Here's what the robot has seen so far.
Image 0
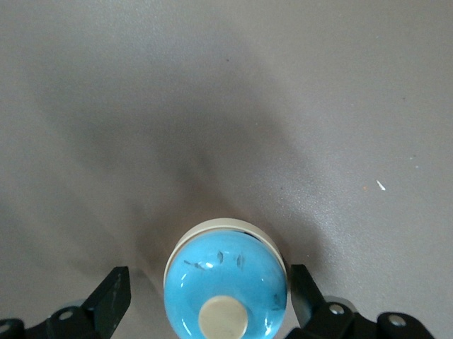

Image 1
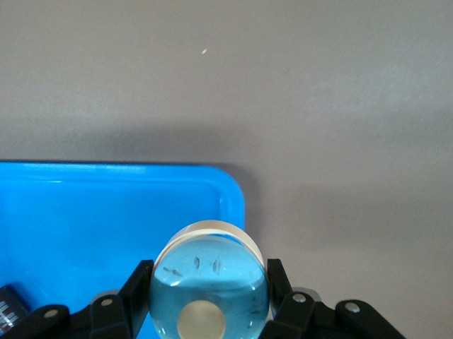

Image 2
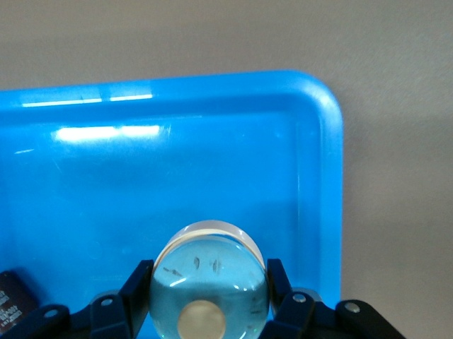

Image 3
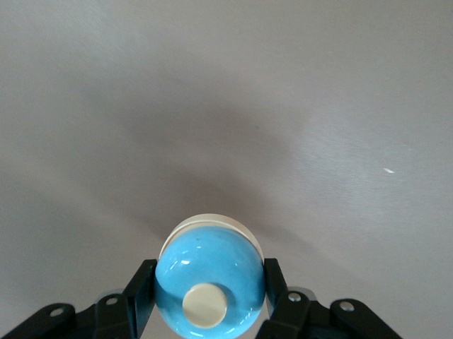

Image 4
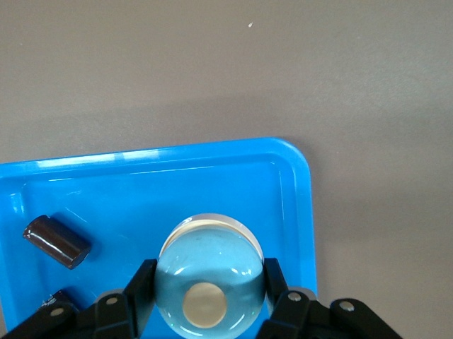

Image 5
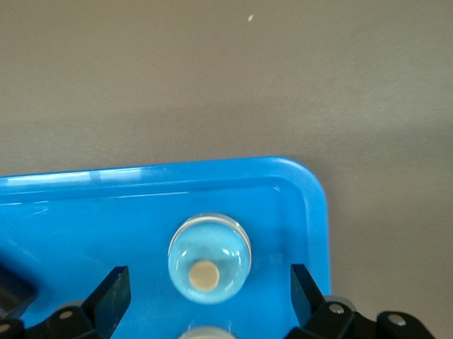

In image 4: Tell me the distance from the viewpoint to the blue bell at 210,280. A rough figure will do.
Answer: 124 mm
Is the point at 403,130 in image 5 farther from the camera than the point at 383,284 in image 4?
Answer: no
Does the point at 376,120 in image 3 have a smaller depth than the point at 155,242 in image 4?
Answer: yes
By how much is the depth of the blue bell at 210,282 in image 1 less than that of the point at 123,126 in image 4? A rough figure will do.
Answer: 167 mm
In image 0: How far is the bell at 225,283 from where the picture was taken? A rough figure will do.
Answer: 112 mm
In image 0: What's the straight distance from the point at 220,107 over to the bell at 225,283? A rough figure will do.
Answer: 85 mm
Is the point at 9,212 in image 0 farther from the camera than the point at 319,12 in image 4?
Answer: no
